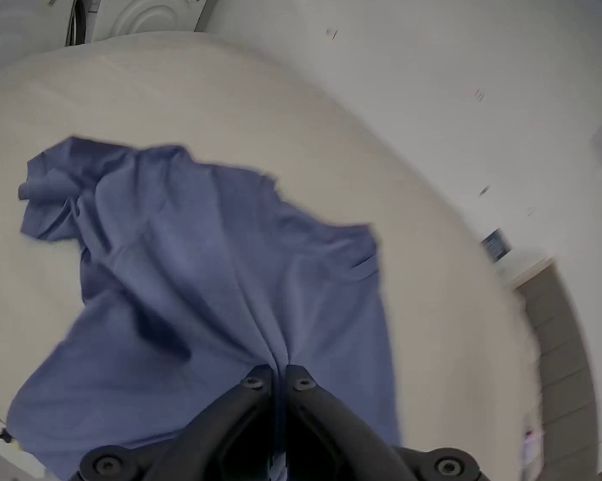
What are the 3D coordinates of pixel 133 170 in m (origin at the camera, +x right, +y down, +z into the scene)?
(-0.156, -0.071, 0.186)

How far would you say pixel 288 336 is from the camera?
0.191 metres

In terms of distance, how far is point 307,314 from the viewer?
215 millimetres

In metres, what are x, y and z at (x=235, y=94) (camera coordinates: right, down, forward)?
(-0.126, -0.301, 0.425)

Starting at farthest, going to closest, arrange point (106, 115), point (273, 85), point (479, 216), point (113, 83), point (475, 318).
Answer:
1. point (479, 216)
2. point (273, 85)
3. point (475, 318)
4. point (113, 83)
5. point (106, 115)

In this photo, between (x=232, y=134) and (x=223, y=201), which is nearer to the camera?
(x=223, y=201)

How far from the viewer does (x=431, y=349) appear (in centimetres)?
30.7

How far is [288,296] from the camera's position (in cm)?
21.3

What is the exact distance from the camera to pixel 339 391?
18.5 centimetres

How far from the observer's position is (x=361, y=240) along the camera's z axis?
325 millimetres

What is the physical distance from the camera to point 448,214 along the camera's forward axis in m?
0.855

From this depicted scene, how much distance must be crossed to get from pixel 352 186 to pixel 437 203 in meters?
0.582

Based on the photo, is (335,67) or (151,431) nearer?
(151,431)

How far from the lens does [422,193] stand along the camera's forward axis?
0.750 metres

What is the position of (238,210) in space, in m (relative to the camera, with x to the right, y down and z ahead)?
(-0.064, -0.031, 0.239)

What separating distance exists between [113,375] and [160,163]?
0.660 ft

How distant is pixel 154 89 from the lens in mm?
307

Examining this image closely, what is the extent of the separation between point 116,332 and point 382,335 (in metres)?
0.260

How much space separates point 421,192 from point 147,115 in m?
0.795

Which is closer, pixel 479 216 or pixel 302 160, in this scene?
pixel 302 160

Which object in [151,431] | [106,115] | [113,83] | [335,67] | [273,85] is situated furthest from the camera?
[335,67]

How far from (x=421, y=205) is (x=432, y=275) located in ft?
0.957

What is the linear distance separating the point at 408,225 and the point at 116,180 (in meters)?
0.503
